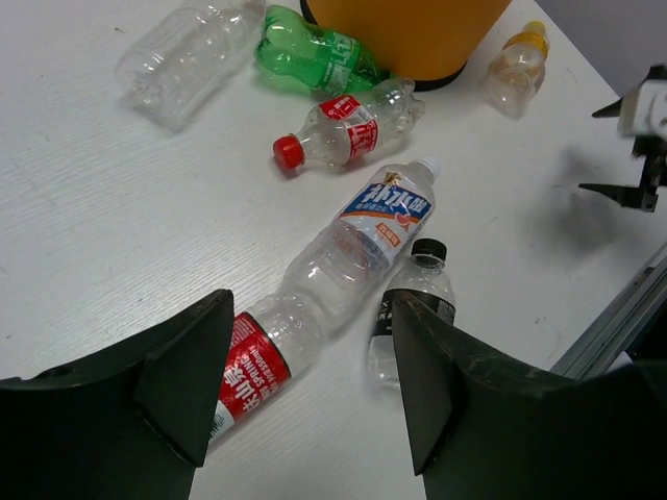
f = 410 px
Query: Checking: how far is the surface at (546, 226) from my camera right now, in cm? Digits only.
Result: 47.9
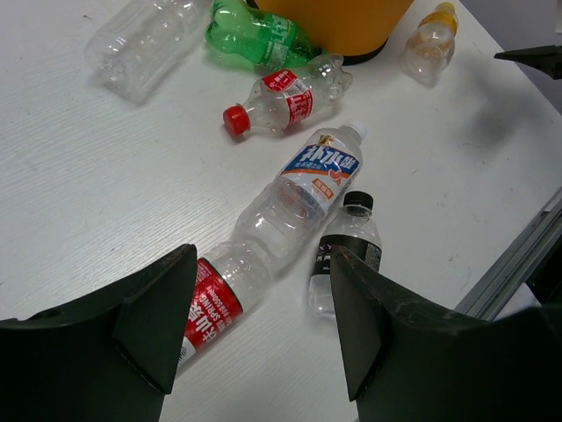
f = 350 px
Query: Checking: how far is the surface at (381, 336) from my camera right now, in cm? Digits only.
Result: 7.7
